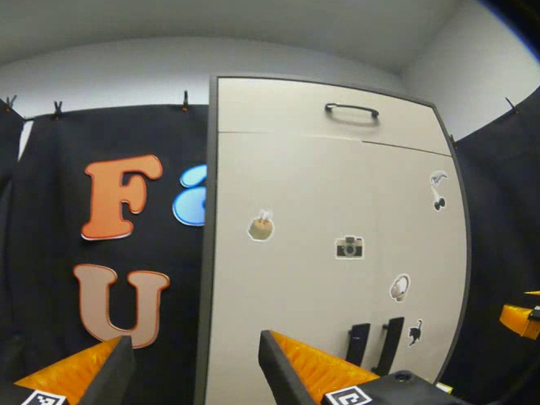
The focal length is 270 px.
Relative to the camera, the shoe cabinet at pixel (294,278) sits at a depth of 40 centimeters.
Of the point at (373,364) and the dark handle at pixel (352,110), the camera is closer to the point at (373,364).
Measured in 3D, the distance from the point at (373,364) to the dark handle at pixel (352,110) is 57 centimeters.
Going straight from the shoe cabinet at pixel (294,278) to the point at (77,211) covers 70 centimeters.
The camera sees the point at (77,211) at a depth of 66 centimeters.
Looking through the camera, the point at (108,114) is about 83 centimeters away.
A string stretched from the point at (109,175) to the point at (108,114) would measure 33 centimeters.
